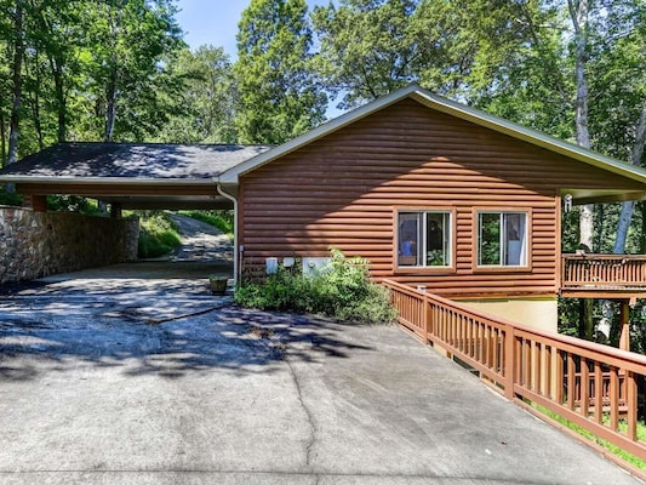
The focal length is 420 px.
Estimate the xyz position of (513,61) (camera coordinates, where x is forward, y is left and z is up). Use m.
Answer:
(16.84, -7.50, 7.16)

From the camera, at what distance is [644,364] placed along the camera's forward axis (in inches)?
116

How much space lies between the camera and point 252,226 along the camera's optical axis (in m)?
8.88

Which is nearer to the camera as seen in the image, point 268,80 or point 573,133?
point 573,133

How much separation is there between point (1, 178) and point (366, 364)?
9266 mm

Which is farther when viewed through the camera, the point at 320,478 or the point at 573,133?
the point at 573,133

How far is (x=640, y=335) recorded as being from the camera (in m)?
18.7

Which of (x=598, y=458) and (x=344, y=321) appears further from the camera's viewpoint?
(x=344, y=321)

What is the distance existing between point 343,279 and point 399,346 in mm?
2202

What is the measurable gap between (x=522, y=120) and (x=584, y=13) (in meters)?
5.67

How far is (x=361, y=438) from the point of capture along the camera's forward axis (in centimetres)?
330

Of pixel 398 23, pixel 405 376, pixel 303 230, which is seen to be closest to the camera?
pixel 405 376

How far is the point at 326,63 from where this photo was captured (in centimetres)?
2436

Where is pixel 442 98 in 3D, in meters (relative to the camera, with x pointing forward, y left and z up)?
(9.08, -2.56, 3.07)

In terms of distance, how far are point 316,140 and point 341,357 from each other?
5.13 metres

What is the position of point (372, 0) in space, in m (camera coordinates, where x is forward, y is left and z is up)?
(23.12, -2.70, 13.24)

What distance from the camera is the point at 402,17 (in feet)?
73.3

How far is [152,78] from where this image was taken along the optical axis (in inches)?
756

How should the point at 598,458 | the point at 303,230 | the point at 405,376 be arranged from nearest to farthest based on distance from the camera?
the point at 598,458 < the point at 405,376 < the point at 303,230

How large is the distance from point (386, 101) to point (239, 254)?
4504mm

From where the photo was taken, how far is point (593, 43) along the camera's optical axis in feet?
49.6

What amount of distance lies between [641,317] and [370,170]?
1578 cm

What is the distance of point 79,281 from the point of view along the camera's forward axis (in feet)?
33.6
